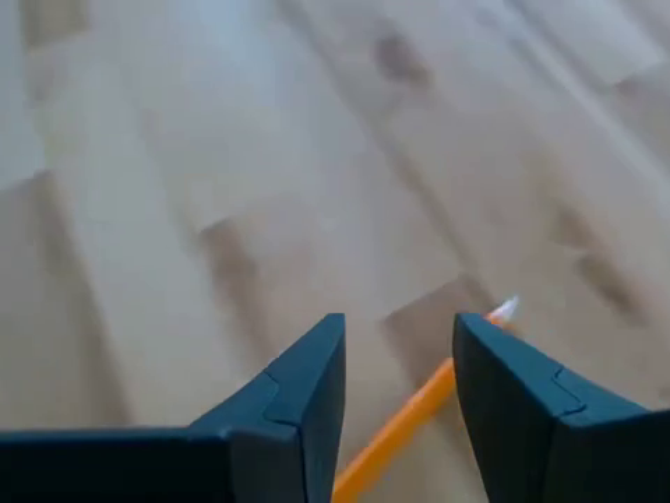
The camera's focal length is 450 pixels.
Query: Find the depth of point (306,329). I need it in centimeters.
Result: 16.3 centimeters from the camera.
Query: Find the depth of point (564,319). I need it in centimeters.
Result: 15.8 centimeters from the camera.
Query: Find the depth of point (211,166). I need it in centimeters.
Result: 19.1 centimeters from the camera.
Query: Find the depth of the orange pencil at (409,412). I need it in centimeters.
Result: 14.7 centimeters from the camera.
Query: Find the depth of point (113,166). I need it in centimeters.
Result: 19.4 centimeters from the camera.
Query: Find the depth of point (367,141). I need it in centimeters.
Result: 19.2 centimeters from the camera.
